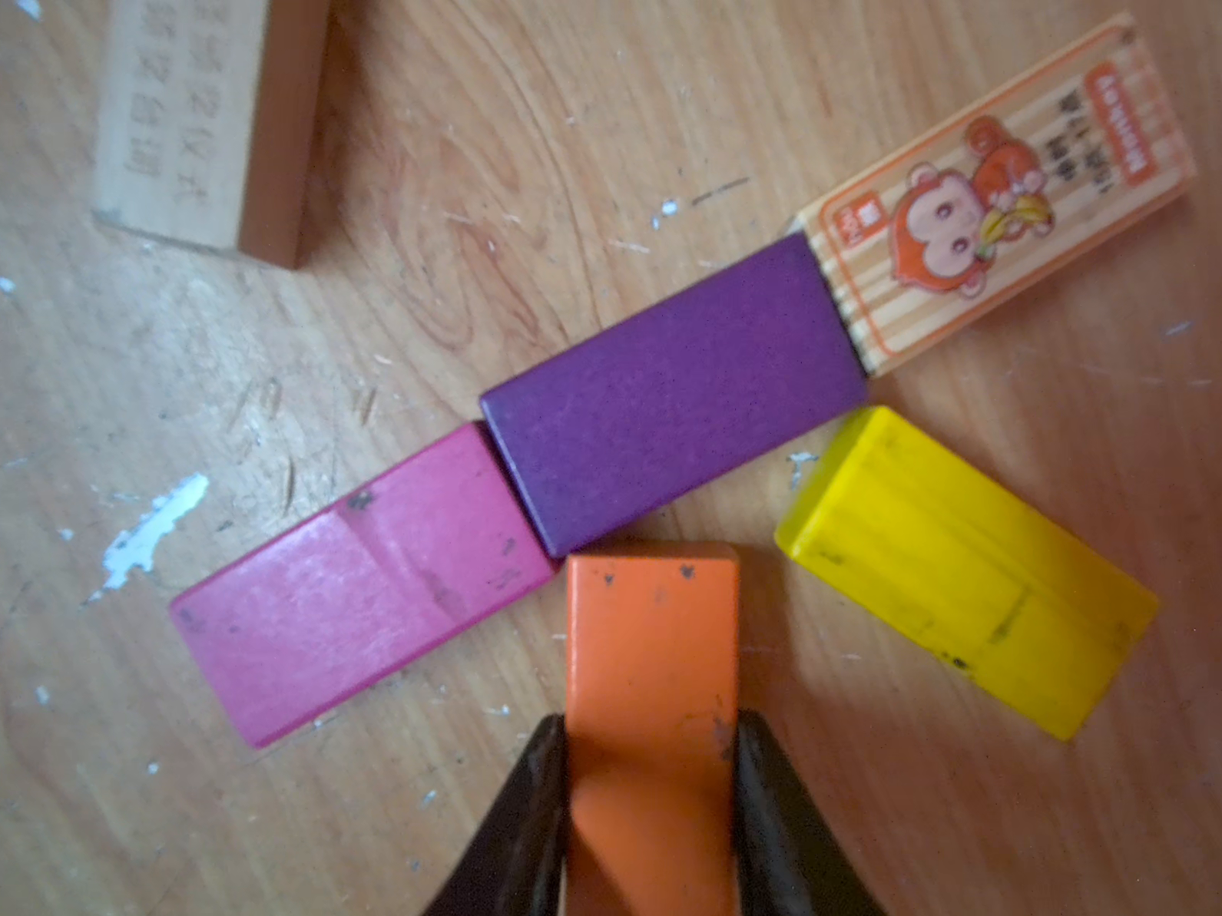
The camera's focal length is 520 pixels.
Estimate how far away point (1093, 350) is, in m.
0.101
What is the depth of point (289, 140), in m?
0.091
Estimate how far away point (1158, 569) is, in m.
0.104
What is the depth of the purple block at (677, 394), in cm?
8.6
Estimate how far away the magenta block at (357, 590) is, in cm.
8.9
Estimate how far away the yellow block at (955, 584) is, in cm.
8.7
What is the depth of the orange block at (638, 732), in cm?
8.4
